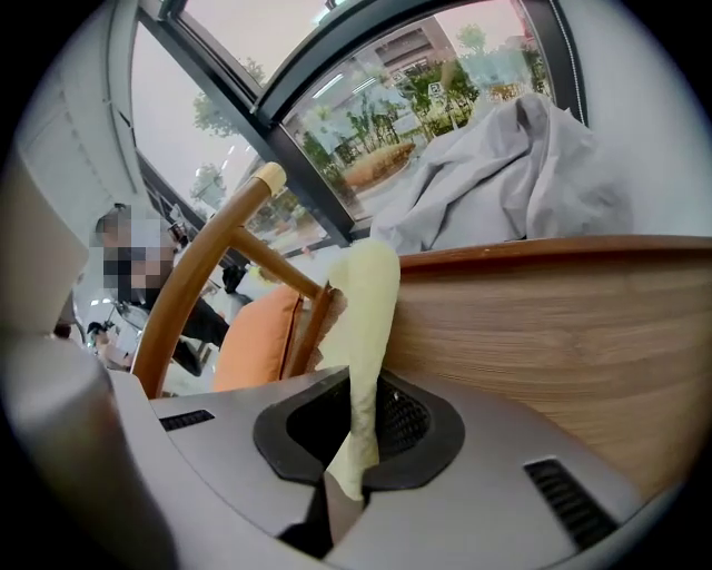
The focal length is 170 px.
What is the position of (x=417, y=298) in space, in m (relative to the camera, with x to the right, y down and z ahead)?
(0.043, 0.011, 0.126)

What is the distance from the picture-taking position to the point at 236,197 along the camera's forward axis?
0.386 feet

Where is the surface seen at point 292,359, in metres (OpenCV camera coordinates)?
(-0.069, 0.074, 0.150)

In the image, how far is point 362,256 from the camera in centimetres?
9.7

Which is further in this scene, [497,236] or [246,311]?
[246,311]

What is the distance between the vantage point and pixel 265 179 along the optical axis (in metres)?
0.132

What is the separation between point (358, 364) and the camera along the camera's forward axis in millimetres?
89

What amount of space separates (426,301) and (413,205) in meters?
0.455

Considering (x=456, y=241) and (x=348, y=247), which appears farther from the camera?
(x=348, y=247)

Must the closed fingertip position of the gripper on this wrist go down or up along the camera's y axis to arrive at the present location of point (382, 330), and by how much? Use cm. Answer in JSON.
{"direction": "up", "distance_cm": 2.7}

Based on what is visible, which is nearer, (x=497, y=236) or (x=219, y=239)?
(x=219, y=239)

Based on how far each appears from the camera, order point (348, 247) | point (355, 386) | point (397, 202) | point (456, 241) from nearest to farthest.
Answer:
point (355, 386) → point (456, 241) → point (397, 202) → point (348, 247)

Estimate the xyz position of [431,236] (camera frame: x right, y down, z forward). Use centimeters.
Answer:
(17.2, -11.9, 39.4)

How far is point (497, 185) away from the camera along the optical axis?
0.228m

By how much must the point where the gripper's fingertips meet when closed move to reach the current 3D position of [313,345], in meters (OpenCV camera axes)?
(-0.042, 0.009, 0.053)

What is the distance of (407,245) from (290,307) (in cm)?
38.5

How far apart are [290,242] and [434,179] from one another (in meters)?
1.086

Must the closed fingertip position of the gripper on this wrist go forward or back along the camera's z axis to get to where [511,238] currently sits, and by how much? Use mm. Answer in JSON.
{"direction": "forward", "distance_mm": 120}

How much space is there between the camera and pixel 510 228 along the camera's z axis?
222mm

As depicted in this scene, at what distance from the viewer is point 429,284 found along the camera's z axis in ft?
0.414

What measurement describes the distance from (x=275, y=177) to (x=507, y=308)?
0.223m

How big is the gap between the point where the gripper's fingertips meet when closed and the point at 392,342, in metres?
0.034

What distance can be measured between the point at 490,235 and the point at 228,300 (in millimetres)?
2425

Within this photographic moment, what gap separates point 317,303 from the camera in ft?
0.566

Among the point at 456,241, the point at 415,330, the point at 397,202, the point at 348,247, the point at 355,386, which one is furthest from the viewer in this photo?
the point at 348,247

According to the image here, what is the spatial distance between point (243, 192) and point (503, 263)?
0.217 metres

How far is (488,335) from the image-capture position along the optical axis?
0.280 feet
